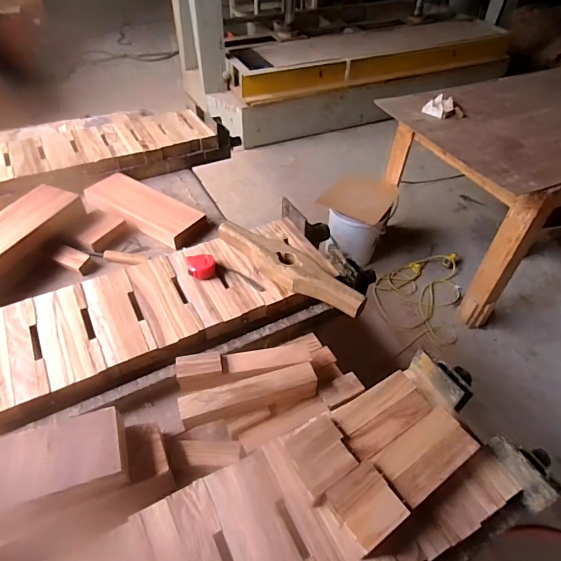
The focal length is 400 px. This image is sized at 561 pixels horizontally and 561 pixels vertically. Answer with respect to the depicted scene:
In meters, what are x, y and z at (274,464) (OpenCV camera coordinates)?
(-0.010, 0.298, 0.638)

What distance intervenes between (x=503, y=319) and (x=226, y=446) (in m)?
1.642

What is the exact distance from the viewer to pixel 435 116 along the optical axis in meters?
1.702

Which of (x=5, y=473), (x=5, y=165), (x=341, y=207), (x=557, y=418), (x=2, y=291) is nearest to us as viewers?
(x=5, y=473)

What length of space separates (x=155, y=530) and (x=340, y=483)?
27.5 cm

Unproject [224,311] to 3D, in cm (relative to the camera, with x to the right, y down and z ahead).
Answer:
(-11.9, 6.7, 85.0)

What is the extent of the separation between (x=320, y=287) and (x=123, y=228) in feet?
2.007

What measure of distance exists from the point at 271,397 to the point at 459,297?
1.635 m

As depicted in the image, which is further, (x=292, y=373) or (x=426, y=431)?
(x=292, y=373)

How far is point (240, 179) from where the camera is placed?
2634mm

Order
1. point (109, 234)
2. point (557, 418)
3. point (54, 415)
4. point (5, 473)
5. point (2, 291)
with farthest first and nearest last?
point (557, 418)
point (109, 234)
point (2, 291)
point (54, 415)
point (5, 473)

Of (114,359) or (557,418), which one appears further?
(557,418)

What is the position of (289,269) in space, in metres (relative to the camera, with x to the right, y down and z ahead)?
(0.019, -0.024, 0.876)

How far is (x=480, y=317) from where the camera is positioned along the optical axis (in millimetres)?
1849

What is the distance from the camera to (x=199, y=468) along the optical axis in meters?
0.684

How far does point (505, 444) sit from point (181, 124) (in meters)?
1.328

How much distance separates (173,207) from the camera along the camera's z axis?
3.887 feet

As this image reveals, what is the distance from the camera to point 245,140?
111.21 inches

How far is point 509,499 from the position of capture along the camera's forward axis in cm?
62.5

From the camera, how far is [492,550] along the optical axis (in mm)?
1275

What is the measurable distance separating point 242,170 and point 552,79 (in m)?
1.762

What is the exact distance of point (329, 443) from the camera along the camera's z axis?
23.74 inches

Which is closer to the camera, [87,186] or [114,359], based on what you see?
[114,359]
